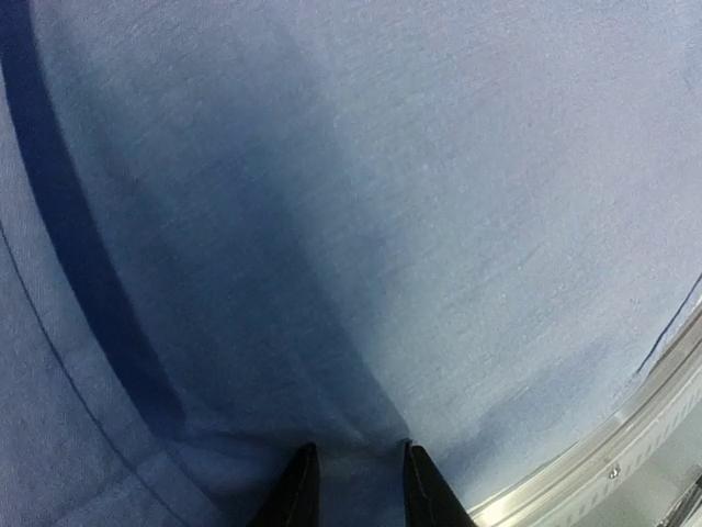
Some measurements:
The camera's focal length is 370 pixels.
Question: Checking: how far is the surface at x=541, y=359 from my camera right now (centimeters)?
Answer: Its depth is about 10.1cm.

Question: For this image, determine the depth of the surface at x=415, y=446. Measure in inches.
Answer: Roughly 3.5in from the viewpoint.

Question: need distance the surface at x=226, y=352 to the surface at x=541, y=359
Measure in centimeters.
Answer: Estimated: 8.9cm.

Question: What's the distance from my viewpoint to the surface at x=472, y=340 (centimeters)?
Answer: The camera is 9.0cm from the surface at x=472, y=340.

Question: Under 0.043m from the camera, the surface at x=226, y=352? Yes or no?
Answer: no

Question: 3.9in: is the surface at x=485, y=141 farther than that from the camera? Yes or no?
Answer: no

